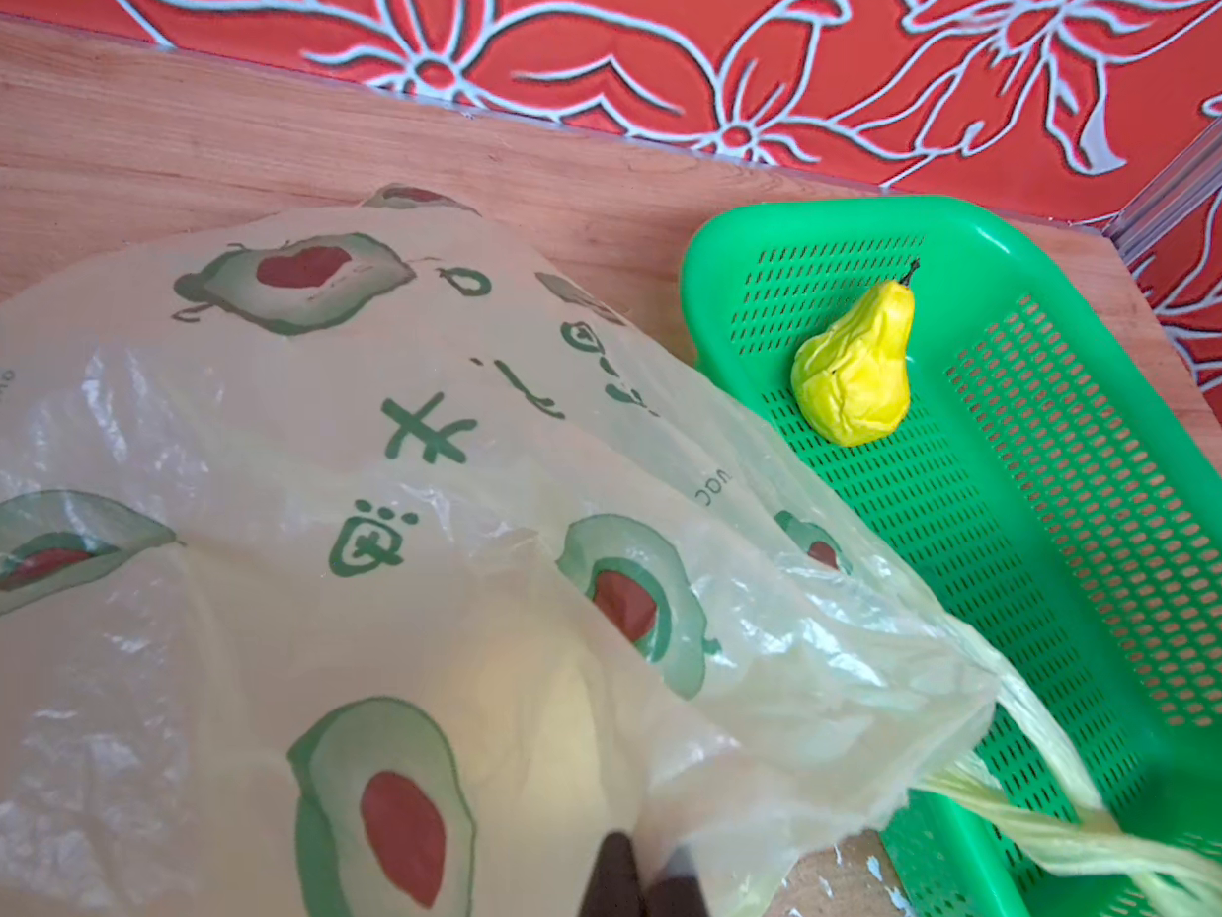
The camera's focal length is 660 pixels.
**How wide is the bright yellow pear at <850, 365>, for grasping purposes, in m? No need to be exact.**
About 0.06 m.

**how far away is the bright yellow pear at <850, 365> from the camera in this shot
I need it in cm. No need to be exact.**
It's about 37 cm away.

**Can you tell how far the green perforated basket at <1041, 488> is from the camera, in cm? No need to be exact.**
About 42 cm from the camera.

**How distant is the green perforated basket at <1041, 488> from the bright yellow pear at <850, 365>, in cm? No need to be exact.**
About 16 cm apart.

